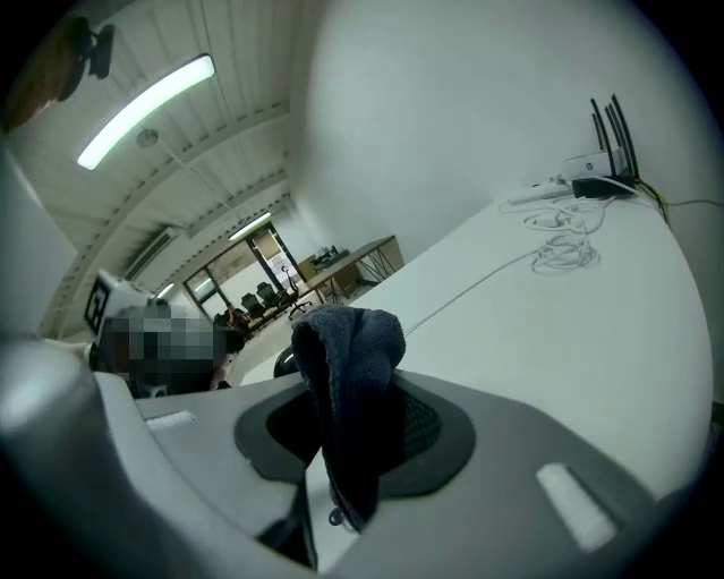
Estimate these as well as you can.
How far apart, point to point, are the spot at pixel x=495, y=206 and the dark cloth at x=349, y=385? Answer in cm. A rough figure will do. Just the number.
79
I need to know which is nearer the camera, the dark cloth at x=349, y=385 or the spot at pixel x=311, y=187.
dark cloth at x=349, y=385
Estimate the distance that separates the spot at pixel x=354, y=382 and the spot at pixel x=215, y=212. Answer in cm. A rough figure will do. Just the number.
395
Let me know the depth of the spot at pixel x=215, y=212. Answer in cm. A rough figure will do. Just the number.
250
Which is farther out, the spot at pixel x=471, y=296 or the spot at pixel x=354, y=382?
spot at pixel x=471, y=296
The spot at pixel x=228, y=178 or the spot at pixel x=391, y=168, farther from camera?
spot at pixel x=228, y=178
Measure the spot at pixel x=471, y=296 to the spot at pixel x=228, y=178, straight line. Answer in cm. A rough figure will do. Just the number.
333
